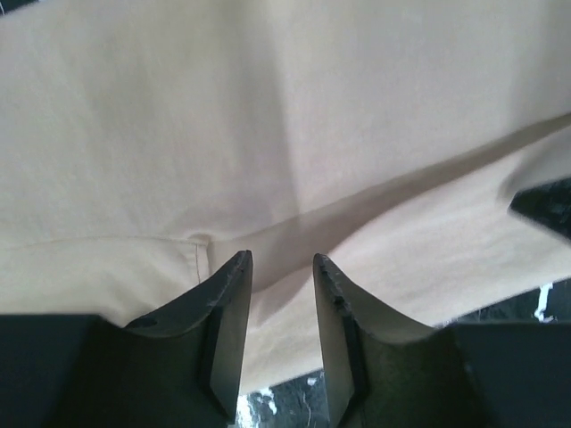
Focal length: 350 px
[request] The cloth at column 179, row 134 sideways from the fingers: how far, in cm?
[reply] 4.8 cm to the left
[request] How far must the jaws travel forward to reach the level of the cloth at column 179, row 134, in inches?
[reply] 2.0 in
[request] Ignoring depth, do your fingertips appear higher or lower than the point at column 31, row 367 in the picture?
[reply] higher
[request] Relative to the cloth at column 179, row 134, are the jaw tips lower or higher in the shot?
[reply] lower
